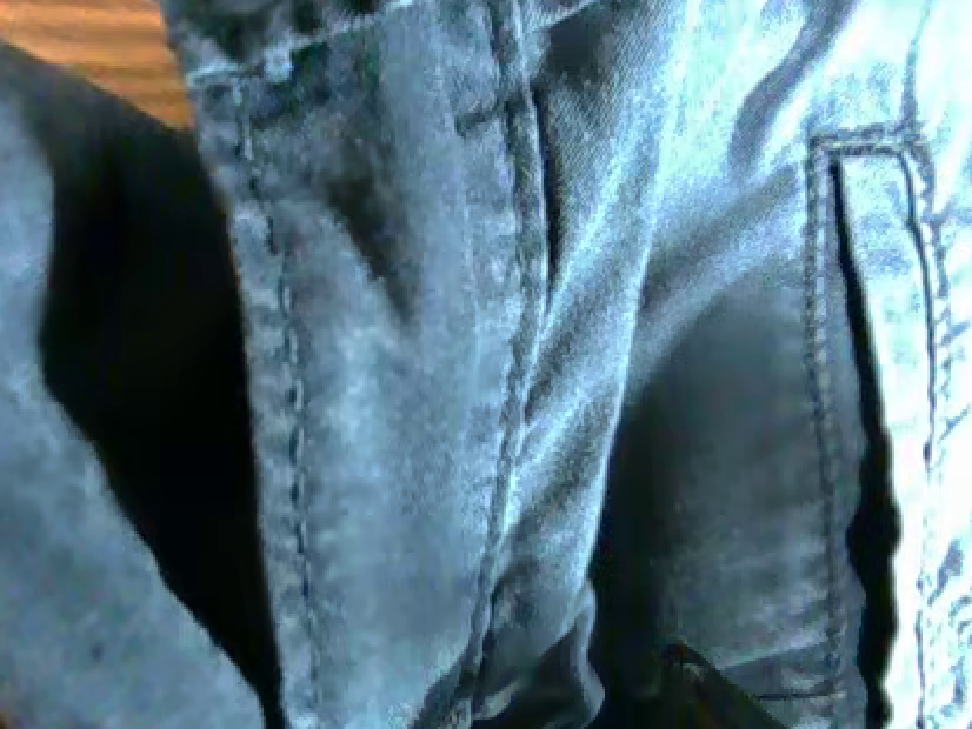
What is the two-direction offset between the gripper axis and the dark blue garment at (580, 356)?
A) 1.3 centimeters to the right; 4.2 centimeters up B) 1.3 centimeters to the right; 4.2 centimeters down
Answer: A) 1.3 centimeters to the right; 4.2 centimeters up
